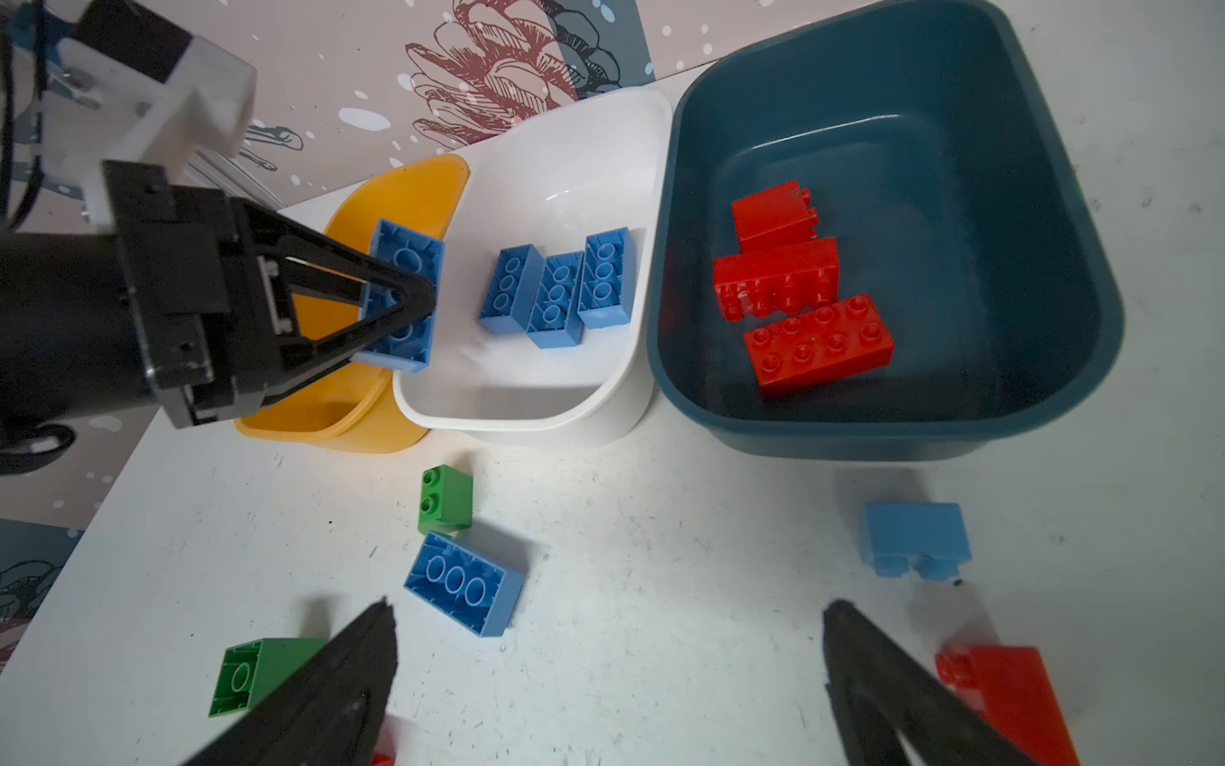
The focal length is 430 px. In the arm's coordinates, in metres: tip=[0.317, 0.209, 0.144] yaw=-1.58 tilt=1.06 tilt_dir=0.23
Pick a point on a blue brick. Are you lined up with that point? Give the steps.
Blue brick: pixel (466, 583)
Going straight down, the gripper lands at: (721, 638)
Offset right in the picture ≈ -0.132 m
Offset up in the picture ≈ 0.026 m
Picture right, in the arm's axes = (cos(yaw), sin(yaw)) = (cos(-1.58), sin(-1.58)) = (-0.009, -1.000)
Picture up, in the arm's axes = (-sin(yaw), cos(yaw)) = (1.000, -0.009)
Move = offset right × picture right + offset up × picture up = -0.132 × (-0.009, -1.000) + 0.026 × (1.000, -0.009) = (0.027, 0.132) m
Target = tip + move = (0.317, 0.209) + (0.027, 0.132) = (0.344, 0.341) m
Distance to move = √(0.027² + 0.132²) = 0.135 m
Lined up (within 0.02 m)? 0.135 ≥ 0.02, so no
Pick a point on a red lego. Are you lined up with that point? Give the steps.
Red lego: pixel (827, 344)
Going straight down, the gripper lands at: (721, 638)
Offset right in the picture ≈ 0.074 m
Offset up in the picture ≈ 0.116 m
Picture right, in the arm's axes = (cos(yaw), sin(yaw)) = (cos(-1.58), sin(-1.58)) = (-0.009, -1.000)
Picture up, in the arm's axes = (-sin(yaw), cos(yaw)) = (1.000, -0.009)
Move = offset right × picture right + offset up × picture up = 0.074 × (-0.009, -1.000) + 0.116 × (1.000, -0.009) = (0.115, -0.075) m
Target = tip + move = (0.317, 0.209) + (0.115, -0.075) = (0.432, 0.134) m
Distance to move = √(0.115² + (-0.075)²) = 0.137 m
Lined up (within 0.02 m)? 0.137 ≥ 0.02, so no
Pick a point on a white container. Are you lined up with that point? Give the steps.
White container: pixel (568, 179)
Going straight down, the gripper lands at: (721, 638)
Offset right in the picture ≈ -0.079 m
Offset up in the picture ≈ 0.319 m
Picture right, in the arm's axes = (cos(yaw), sin(yaw)) = (cos(-1.58), sin(-1.58)) = (-0.009, -1.000)
Picture up, in the arm's axes = (-sin(yaw), cos(yaw)) = (1.000, -0.009)
Move = offset right × picture right + offset up × picture up = -0.079 × (-0.009, -1.000) + 0.319 × (1.000, -0.009) = (0.320, 0.076) m
Target = tip + move = (0.317, 0.209) + (0.320, 0.076) = (0.637, 0.285) m
Distance to move = √(0.320² + 0.076²) = 0.329 m
Lined up (within 0.02 m)? 0.329 ≥ 0.02, so no
